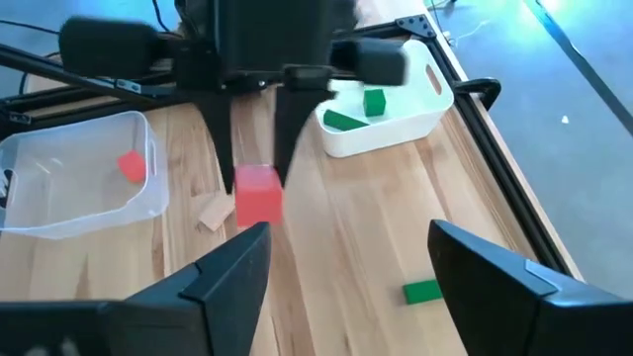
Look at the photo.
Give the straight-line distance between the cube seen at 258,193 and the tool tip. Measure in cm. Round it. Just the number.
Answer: 11
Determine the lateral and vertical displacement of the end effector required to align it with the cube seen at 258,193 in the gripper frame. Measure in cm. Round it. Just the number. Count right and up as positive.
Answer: (-5, -3)
